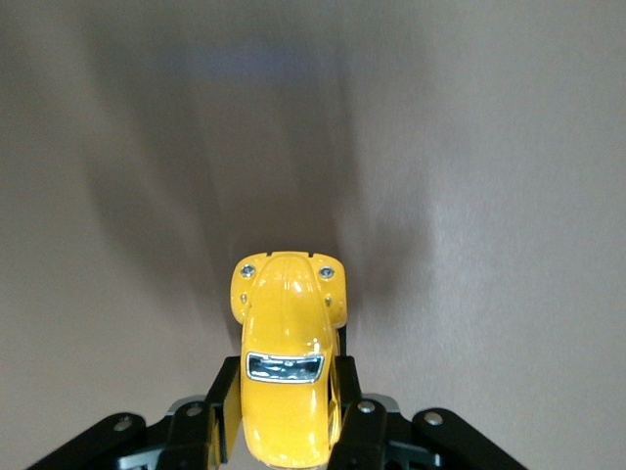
How much extra depth does pixel x=501, y=402 have over pixel x=96, y=28?
1: 0.010 meters 2: 0.016 meters 3: 0.027 meters
3
camera to pixel x=506, y=162 distance pls
1: 0.138 meters 2: 0.195 meters 3: 0.388 meters 4: 0.275 meters
1
Determine the distance from pixel x=506, y=162 to pixel x=592, y=324.
1: 0.250 meters 2: 0.139 meters 3: 0.043 meters 4: 0.077 meters
4
At what distance from the camera does pixel x=443, y=185 appear?
1: 0.033 meters 2: 0.143 meters 3: 0.069 meters 4: 0.016 meters
2
